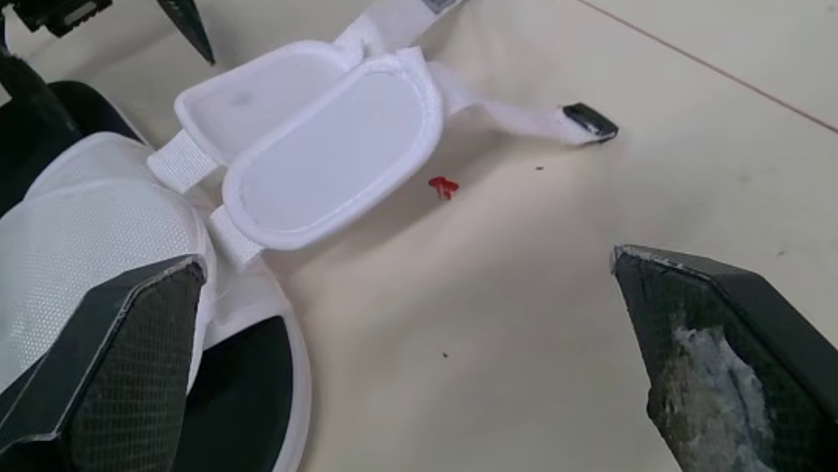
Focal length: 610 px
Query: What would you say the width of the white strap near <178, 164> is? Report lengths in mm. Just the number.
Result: 18
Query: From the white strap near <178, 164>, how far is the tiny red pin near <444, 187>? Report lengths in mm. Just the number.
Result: 104
